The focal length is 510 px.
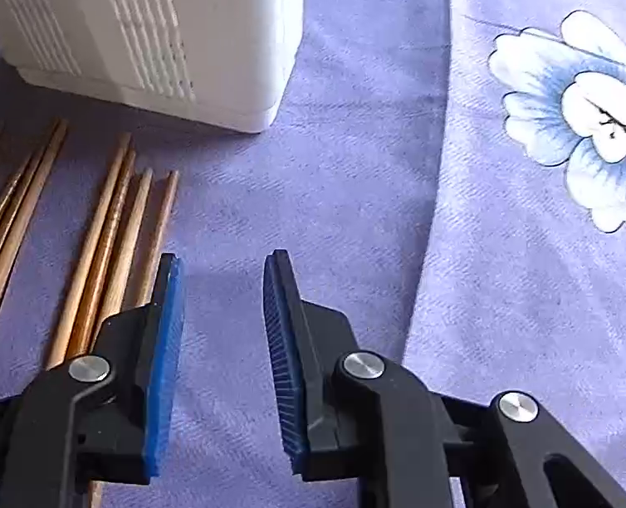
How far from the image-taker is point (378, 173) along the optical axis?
20.8cm

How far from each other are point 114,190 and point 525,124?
0.186m

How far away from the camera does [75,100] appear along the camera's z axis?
0.704 feet

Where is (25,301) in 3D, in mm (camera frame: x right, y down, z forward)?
(-109, 23, 177)

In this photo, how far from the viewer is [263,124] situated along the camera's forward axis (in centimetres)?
20.6

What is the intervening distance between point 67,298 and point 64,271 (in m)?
0.013

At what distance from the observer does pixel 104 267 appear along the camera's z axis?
0.598 ft

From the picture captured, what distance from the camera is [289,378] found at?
0.286ft

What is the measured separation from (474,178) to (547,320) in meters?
0.067

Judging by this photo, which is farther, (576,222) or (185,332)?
(576,222)

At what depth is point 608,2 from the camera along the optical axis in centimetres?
26.3

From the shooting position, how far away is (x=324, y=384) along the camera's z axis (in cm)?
8.6

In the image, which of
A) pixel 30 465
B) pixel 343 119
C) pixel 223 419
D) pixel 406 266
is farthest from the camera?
pixel 343 119

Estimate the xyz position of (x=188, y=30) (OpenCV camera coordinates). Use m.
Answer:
(-0.041, -0.074, 0.155)

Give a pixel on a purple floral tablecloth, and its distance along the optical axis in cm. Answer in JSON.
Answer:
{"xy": [511, 307], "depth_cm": 18.7}

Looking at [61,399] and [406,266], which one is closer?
[61,399]

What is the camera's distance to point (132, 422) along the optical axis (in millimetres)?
75
